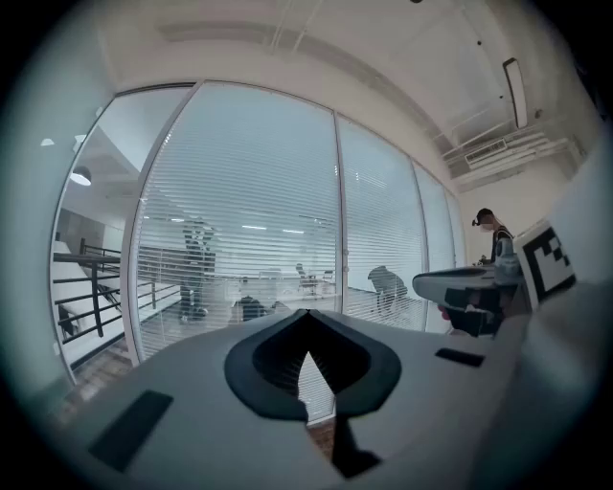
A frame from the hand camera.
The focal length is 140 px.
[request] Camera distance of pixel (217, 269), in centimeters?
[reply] It's about 53.3 cm away.
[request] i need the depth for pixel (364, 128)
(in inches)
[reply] Close to 40.4 in.
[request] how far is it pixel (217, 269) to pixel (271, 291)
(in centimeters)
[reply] I'd say 24.8 cm.
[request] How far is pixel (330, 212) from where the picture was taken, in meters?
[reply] That's 0.779 m.
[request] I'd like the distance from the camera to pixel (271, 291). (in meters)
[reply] The camera is 0.614 m from pixel (271, 291).
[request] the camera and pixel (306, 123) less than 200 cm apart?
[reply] Yep
